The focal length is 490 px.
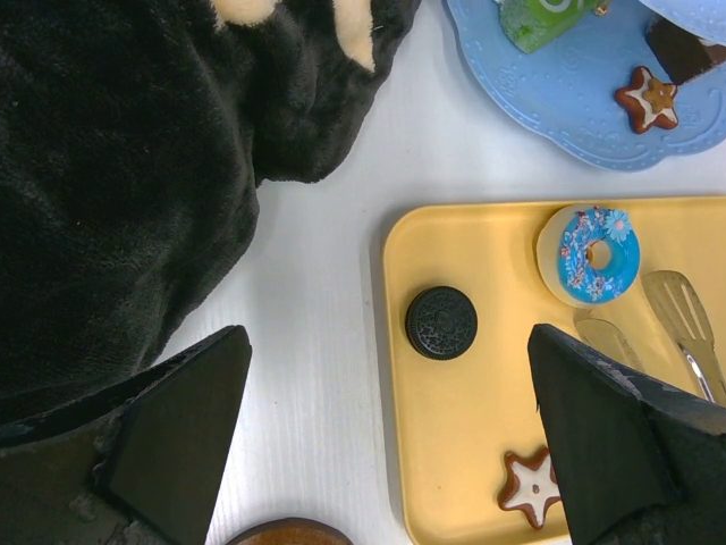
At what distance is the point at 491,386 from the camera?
1.039ft

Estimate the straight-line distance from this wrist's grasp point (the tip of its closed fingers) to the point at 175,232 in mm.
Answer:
103

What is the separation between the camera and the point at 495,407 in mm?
316

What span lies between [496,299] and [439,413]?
3.29 inches

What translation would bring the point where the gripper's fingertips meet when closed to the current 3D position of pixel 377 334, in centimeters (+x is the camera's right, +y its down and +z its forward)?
(0.2, 2.0, 16.0)

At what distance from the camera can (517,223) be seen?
330mm

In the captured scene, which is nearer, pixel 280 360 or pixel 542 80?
pixel 280 360

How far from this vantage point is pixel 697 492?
6.8 centimetres

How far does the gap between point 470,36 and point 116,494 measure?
13.33 inches

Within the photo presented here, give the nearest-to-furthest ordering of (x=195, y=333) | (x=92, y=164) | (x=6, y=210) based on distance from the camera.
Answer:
1. (x=6, y=210)
2. (x=92, y=164)
3. (x=195, y=333)

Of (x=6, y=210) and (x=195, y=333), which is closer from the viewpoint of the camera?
(x=6, y=210)

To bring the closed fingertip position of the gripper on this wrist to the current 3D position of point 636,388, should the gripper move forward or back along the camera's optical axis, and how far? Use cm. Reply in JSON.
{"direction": "back", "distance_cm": 5.7}

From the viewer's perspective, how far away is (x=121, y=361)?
0.20 m

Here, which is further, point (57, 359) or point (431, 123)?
point (431, 123)

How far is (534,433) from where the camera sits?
31.9cm

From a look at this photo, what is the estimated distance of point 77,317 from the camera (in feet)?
0.55

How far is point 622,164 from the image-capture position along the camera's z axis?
33.8 centimetres

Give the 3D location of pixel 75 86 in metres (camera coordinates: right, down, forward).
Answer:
(-0.078, -0.051, 0.138)

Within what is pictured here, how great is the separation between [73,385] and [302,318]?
14.2cm

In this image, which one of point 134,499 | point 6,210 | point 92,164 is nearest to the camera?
point 134,499

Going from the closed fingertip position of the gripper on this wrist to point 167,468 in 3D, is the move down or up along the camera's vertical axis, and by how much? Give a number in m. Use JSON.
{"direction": "down", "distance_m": 0.018}

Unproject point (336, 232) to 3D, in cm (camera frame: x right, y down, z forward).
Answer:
(-1.6, -2.5, 31.0)

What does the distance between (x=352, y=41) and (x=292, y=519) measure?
0.27 m

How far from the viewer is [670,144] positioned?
344 mm

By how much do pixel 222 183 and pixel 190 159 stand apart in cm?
2.4

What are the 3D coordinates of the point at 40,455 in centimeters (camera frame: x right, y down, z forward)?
(-3.9, 2.2, 6.1)
